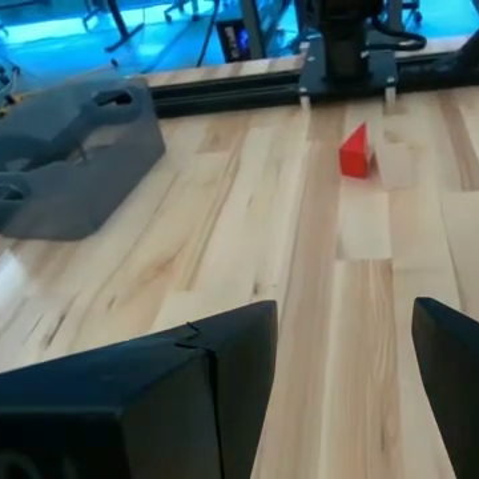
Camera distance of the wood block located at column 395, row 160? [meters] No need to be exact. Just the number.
0.43

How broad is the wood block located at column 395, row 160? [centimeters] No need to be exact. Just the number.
4

